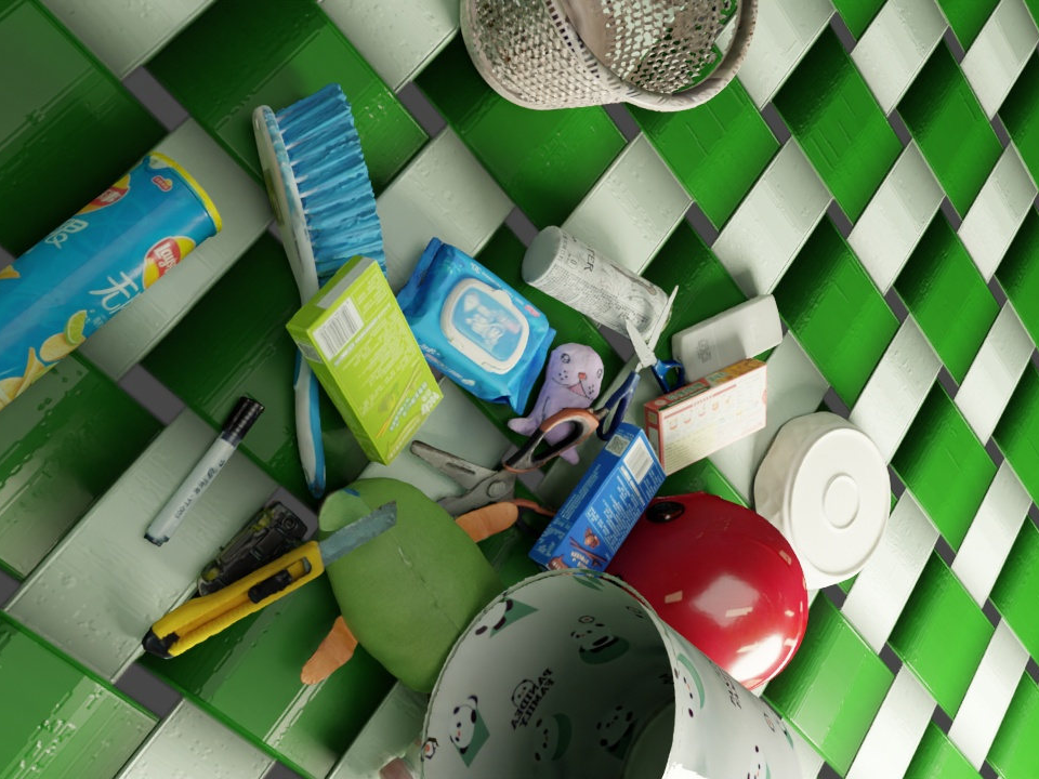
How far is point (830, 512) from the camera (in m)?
1.114
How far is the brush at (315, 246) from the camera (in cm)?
79.3
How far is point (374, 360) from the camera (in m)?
0.775
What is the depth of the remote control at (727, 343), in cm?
105.9
